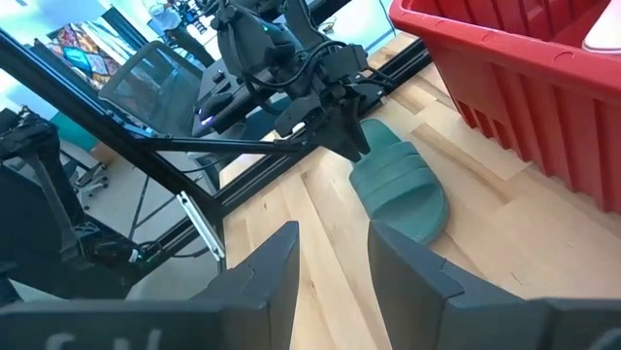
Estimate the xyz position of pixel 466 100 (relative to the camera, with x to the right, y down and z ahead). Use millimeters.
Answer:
(205, -100, 408)

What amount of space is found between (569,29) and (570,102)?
31.4cm

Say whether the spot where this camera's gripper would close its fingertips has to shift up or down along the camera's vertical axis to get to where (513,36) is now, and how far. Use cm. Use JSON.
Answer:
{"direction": "up", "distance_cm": 12.4}

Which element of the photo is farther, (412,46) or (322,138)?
(412,46)

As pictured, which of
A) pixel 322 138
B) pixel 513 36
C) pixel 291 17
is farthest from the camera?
pixel 291 17

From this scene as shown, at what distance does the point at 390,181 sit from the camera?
16.16 inches

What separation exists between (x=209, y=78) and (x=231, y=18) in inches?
38.71

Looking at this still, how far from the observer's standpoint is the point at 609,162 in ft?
0.821

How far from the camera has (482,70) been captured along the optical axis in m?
0.318

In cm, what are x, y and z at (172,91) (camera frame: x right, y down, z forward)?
(-62.9, -39.4, 144.9)

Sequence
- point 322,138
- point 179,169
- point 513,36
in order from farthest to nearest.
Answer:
1. point 179,169
2. point 322,138
3. point 513,36

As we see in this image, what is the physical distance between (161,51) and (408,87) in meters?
1.324

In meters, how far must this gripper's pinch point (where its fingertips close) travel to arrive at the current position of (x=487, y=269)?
0.294

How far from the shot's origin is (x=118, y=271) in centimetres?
70.7

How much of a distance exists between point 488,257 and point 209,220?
51.9 cm

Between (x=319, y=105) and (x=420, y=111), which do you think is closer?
(x=319, y=105)

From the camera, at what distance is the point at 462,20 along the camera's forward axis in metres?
0.415

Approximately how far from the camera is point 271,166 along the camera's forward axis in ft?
2.225

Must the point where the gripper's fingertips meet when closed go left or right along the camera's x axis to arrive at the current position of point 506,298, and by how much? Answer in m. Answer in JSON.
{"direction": "right", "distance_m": 0.027}

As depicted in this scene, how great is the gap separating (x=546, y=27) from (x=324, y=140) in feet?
1.206

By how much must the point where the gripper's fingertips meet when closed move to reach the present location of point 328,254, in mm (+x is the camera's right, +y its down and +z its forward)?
(18, 94, 354)

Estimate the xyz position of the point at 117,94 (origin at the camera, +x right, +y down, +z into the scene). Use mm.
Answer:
(-789, -341, 1297)

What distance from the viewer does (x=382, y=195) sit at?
40.6cm

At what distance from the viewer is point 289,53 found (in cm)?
38.7

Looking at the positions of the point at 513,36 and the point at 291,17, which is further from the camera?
the point at 291,17

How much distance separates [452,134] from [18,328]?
508 millimetres

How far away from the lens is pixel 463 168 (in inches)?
16.63
